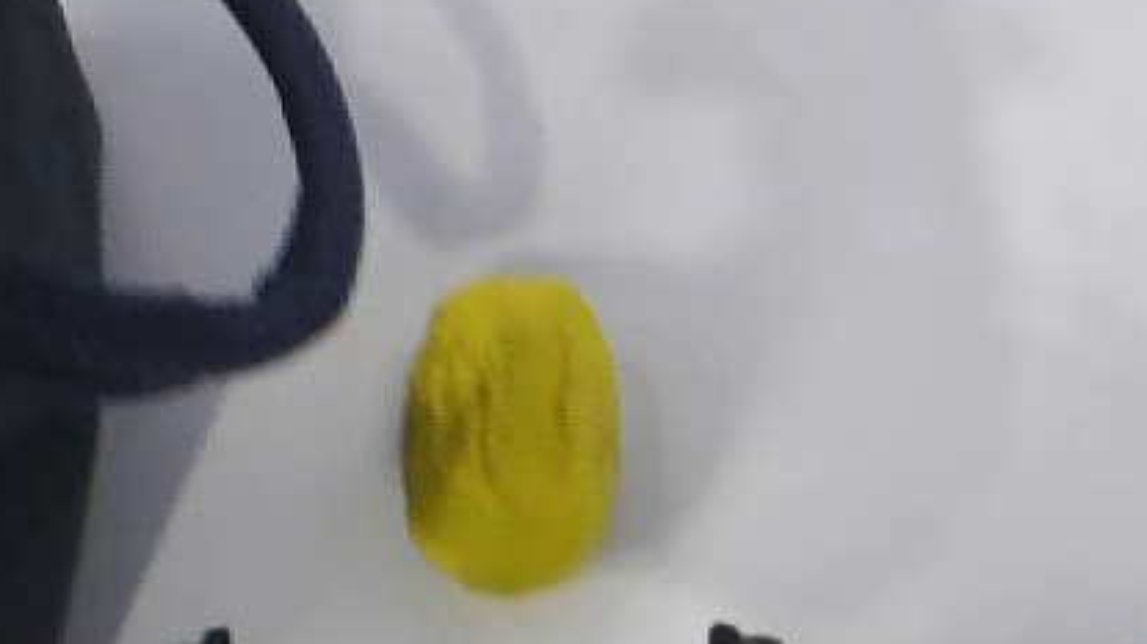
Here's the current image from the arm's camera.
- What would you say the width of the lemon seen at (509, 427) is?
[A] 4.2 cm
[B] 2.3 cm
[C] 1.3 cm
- A
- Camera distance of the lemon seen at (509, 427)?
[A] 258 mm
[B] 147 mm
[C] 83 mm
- A
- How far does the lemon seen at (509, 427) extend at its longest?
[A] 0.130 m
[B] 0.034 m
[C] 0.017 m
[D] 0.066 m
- D
